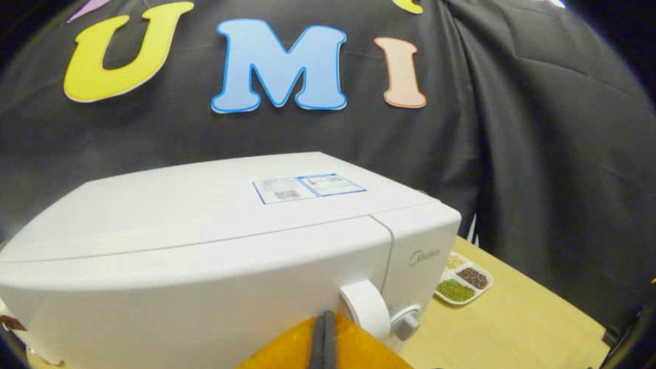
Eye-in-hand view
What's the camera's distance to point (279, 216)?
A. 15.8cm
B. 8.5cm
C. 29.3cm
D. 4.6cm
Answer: A. 15.8cm
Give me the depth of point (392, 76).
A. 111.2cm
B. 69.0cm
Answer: B. 69.0cm
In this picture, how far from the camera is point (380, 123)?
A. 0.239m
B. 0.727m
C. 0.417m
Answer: B. 0.727m
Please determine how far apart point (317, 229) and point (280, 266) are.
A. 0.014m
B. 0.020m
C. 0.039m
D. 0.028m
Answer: C. 0.039m
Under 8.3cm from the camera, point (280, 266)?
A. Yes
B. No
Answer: B. No
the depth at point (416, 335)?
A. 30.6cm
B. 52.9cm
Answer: A. 30.6cm
